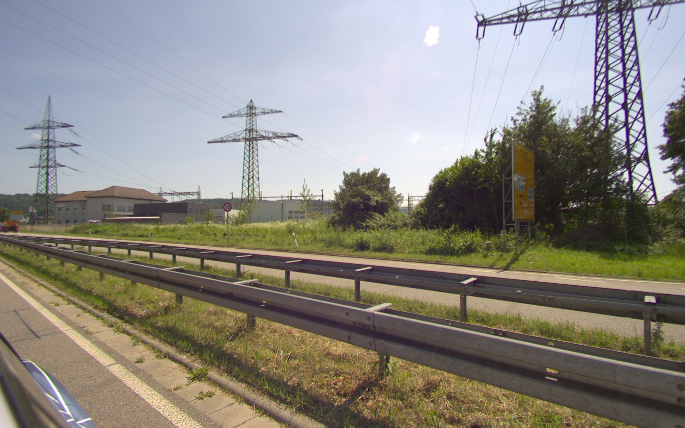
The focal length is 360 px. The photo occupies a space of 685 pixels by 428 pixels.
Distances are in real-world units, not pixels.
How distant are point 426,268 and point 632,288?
6.28m

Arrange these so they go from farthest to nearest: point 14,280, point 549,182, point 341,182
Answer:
point 341,182 → point 549,182 → point 14,280

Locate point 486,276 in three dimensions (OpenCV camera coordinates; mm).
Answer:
(4832, 1997, 11537)

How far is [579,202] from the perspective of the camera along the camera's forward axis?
69.6 ft

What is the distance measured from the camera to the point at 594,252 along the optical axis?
655 inches

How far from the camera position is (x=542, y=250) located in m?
15.9

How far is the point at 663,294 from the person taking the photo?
8.27 meters

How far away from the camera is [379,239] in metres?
19.5

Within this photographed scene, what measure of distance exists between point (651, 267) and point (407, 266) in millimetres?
8591

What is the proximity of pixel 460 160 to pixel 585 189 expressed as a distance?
291 inches

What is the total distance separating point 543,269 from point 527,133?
41.0ft

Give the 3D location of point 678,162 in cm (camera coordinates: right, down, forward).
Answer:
(2203, -314, 2295)

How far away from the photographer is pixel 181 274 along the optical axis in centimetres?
961

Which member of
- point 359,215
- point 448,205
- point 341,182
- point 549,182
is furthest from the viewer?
point 341,182

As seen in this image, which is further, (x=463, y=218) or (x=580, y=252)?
(x=463, y=218)

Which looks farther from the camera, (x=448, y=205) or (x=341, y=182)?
(x=341, y=182)

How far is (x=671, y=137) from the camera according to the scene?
20.5 meters

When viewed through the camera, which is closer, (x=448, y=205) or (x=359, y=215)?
(x=448, y=205)

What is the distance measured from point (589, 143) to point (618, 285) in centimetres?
1522

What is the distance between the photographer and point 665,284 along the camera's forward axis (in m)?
10.4

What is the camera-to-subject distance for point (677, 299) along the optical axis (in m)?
7.60

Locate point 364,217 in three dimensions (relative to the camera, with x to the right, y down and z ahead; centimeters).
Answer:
(233, 41, 3011)

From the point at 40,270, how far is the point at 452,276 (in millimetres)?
12288
